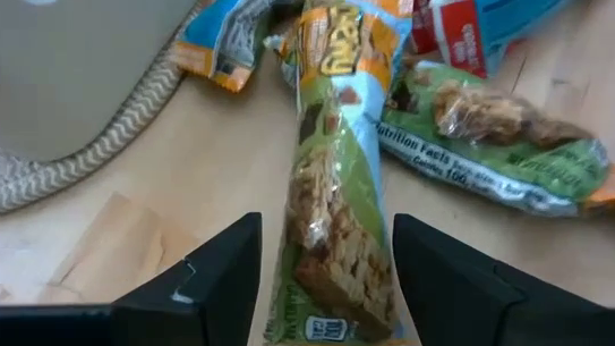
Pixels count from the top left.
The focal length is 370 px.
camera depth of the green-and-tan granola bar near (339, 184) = 10.1 centimetres
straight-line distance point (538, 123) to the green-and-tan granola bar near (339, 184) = 6.4 centimetres
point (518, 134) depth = 11.3 centimetres
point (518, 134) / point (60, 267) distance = 16.1 centimetres
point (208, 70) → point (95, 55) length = 3.9 centimetres
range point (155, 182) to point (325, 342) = 8.6 centimetres
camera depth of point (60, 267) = 12.9 centimetres
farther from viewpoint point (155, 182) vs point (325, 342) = point (155, 182)
